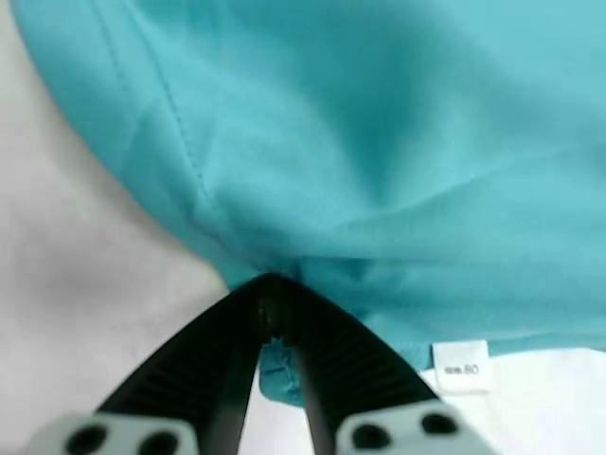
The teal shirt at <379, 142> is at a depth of 12 centimetres.
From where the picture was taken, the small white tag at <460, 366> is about 14 centimetres away.
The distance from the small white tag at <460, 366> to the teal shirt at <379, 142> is 8 centimetres.
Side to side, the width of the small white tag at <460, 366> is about 2 centimetres.
